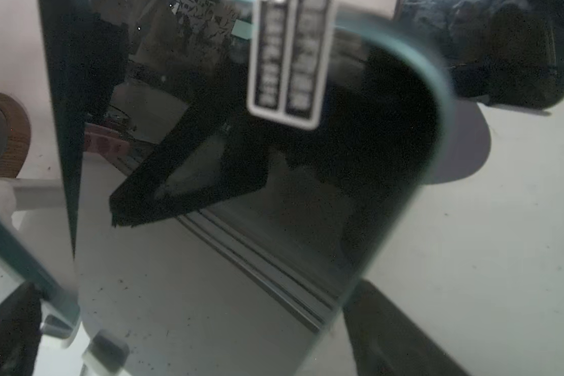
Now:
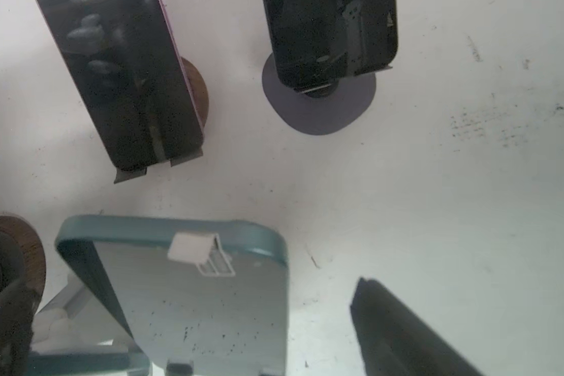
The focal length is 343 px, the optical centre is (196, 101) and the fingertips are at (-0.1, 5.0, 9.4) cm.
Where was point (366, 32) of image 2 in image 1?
[529, 53]
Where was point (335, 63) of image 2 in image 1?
[469, 76]
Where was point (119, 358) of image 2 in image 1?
[47, 277]
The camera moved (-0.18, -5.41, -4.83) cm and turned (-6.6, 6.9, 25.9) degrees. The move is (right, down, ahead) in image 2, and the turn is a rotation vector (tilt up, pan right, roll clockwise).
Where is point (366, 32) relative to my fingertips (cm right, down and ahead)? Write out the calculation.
Same point in image 1: (529, 53)
Lens distortion: small
With the camera's turn undone = (529, 53) rotated by (6.6, -6.9, -25.9) degrees = (412, -106)
Disparity in y = -106 - 32 = -138 px
Pixels from centre = -106 - 101 = -207 px
Depth = (focal length × move down - pixels from centre × move ahead) / disparity = (343 × (-5.41) - (-207) × (-4.83)) / (-138) = (-1855.63 - 999.81) / (-138) = -2855.44 / (-138) = 20.7 cm
Right of the camera ≈ 10.3 cm
Down from the camera ≈ -3.9 cm
Offset = (right, down, depth) - fingertips = (10.3, -3.9, 20.7) - (-0.1, 5.0, 9.4) = (10.4, -8.9, 11.3) cm
Would closing now pinch that exact spot? no
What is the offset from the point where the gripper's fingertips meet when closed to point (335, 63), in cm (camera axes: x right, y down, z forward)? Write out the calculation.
Same point in image 1: (469, 76)
Lens distortion: small
With the camera's turn undone = (469, 76) rotated by (6.6, -6.9, -25.9) degrees = (372, -63)
Disparity in y = -63 - 63 = -126 px
Pixels from centre = -63 - 101 = -164 px
Depth = (focal length × move down - pixels from centre × move ahead) / disparity = (343 × (-5.41) - (-164) × (-4.83)) / (-126) = (-1855.63 - 792.12) / (-126) = -2647.75 / (-126) = 21.0 cm
Right of the camera = (x - centre x) × depth / focal length = (335 - 196) × 21.0 / 343 = 8.5 cm
Down from the camera = (y - centre y) × depth / focal length = (63 - 101) × 21.0 / 343 = -2.3 cm
Offset = (right, down, depth) - fingertips = (8.5, -2.3, 21.0) - (-0.1, 5.0, 9.4) = (8.6, -7.3, 11.6) cm
Would closing now pinch that exact spot? no
